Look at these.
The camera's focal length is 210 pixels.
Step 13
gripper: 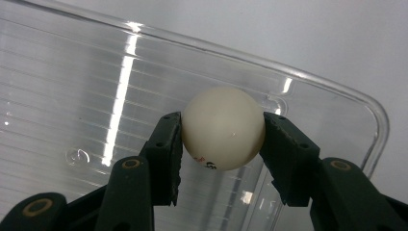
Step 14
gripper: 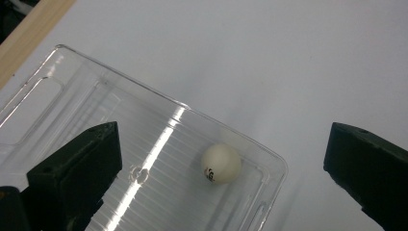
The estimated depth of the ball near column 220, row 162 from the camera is 19.8cm.
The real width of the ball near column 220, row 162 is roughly 3.8cm.
